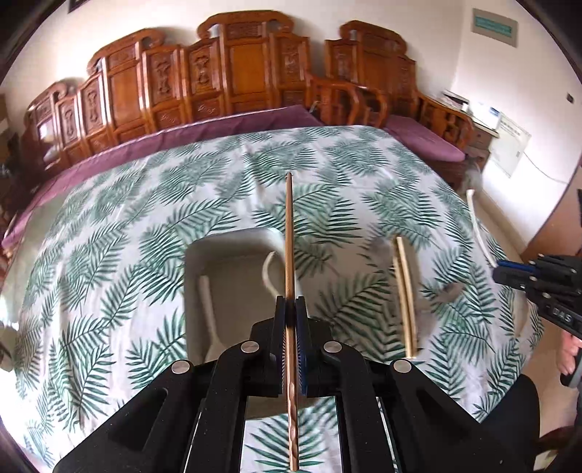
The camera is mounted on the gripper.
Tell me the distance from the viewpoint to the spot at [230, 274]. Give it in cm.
around 28.7cm
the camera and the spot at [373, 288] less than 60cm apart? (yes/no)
yes
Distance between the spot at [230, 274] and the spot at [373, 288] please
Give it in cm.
around 19.3cm
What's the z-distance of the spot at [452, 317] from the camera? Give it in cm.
around 25.4cm
